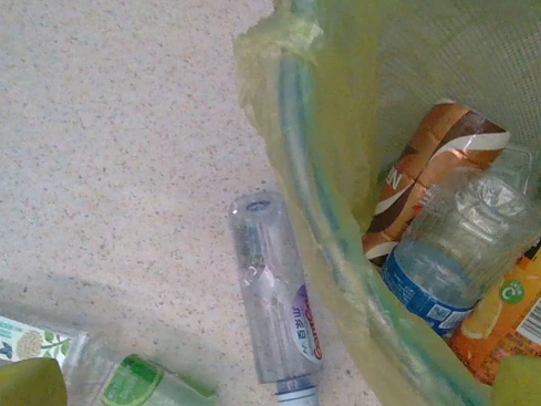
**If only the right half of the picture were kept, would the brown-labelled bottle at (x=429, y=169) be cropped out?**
no

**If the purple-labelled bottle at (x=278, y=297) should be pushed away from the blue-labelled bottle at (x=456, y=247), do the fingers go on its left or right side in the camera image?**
right

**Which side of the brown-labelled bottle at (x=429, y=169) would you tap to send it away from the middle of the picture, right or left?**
left

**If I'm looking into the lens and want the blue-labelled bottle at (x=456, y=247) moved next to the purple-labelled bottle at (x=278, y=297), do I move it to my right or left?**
right

